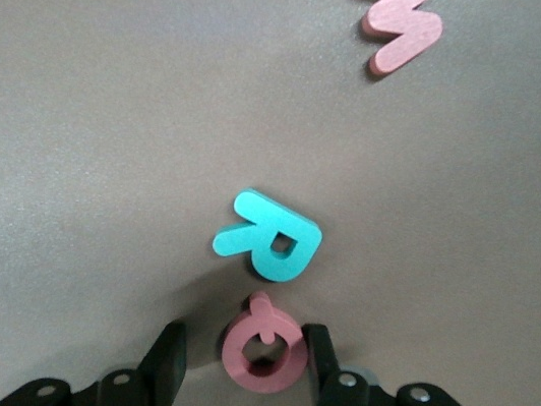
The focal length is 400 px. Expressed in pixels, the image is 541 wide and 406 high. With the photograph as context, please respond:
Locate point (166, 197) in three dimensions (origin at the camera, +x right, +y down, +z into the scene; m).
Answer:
(-0.038, -0.002, 0.145)

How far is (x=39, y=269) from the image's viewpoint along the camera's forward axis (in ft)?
0.48

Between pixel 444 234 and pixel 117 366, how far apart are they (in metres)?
0.14

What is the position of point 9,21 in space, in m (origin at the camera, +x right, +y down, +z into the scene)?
(-0.089, -0.061, 0.134)

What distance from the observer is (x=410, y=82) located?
5.52 inches

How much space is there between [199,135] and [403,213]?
80 millimetres

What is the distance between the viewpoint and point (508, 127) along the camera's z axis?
0.14 meters

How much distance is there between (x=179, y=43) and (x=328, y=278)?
0.331 feet

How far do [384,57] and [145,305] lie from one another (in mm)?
125

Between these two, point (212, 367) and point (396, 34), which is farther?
point (212, 367)

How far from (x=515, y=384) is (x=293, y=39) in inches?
6.43

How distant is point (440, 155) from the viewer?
0.14m

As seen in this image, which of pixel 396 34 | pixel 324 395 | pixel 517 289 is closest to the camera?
pixel 324 395

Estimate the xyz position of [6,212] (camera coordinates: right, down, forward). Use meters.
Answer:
(-0.097, 0.003, 0.144)

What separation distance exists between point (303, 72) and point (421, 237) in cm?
7.5

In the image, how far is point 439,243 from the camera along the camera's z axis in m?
0.15

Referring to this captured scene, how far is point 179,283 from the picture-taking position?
5.90 inches

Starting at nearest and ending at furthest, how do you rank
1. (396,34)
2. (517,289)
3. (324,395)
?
(324,395) < (396,34) < (517,289)

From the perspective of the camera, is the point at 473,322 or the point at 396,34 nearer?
the point at 396,34

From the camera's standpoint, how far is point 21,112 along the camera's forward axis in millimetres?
138

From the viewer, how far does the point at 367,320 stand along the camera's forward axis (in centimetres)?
15.4

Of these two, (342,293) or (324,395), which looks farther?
(342,293)

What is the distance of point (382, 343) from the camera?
0.16 m
